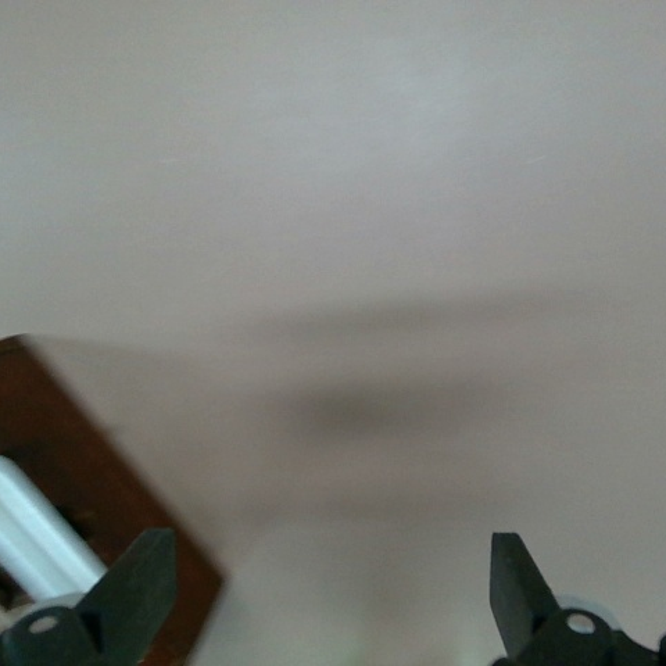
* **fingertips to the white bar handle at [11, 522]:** 38.1 centimetres
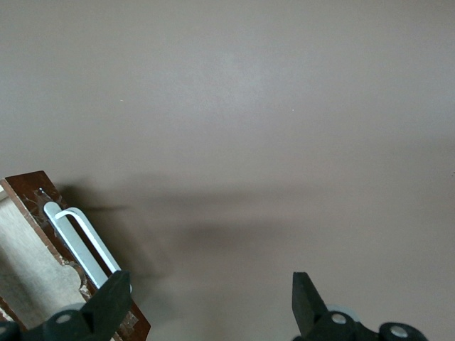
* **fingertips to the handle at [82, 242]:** 34.3 centimetres
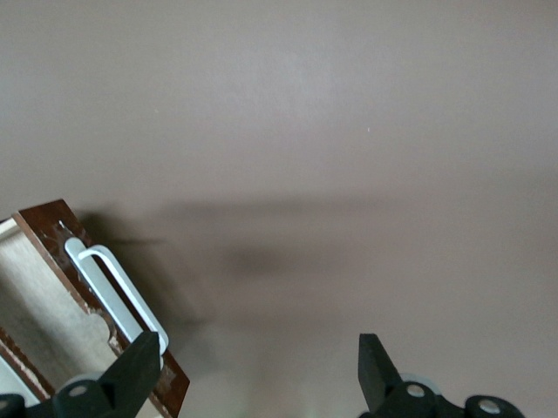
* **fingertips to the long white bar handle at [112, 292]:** 35.2 centimetres
